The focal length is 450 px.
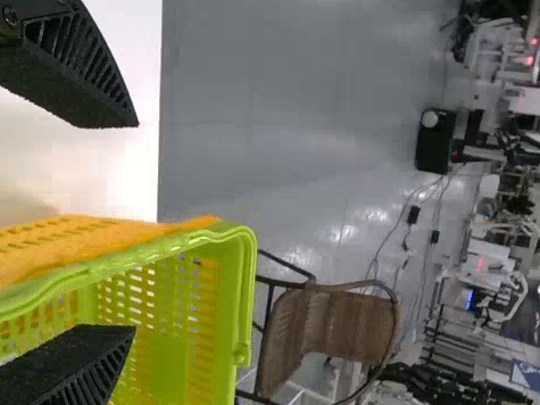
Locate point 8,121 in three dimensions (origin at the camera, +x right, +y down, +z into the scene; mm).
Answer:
(-233, -72, 408)

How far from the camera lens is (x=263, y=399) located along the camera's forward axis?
5.503ft

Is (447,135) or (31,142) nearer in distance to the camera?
(31,142)

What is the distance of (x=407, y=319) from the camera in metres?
5.761

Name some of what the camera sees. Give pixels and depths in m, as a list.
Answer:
- green basket (158,377): 0.459 m

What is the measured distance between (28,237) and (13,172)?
87 mm

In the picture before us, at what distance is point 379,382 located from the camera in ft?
14.162

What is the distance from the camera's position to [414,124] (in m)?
4.037

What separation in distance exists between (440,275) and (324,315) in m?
5.666

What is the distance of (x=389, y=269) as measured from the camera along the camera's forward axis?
4.417 metres

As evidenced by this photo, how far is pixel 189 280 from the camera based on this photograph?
1.375 ft

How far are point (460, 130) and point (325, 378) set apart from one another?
8.814 ft

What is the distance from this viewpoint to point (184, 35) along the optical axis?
1528 millimetres

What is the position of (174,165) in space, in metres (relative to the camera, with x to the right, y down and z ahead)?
(-0.334, -0.128, 1.593)

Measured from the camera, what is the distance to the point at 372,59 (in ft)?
9.539

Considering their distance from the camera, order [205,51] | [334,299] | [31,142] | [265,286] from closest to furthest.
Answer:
[31,142] < [205,51] < [334,299] < [265,286]

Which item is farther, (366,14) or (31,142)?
(366,14)

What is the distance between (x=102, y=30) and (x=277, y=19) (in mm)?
1636
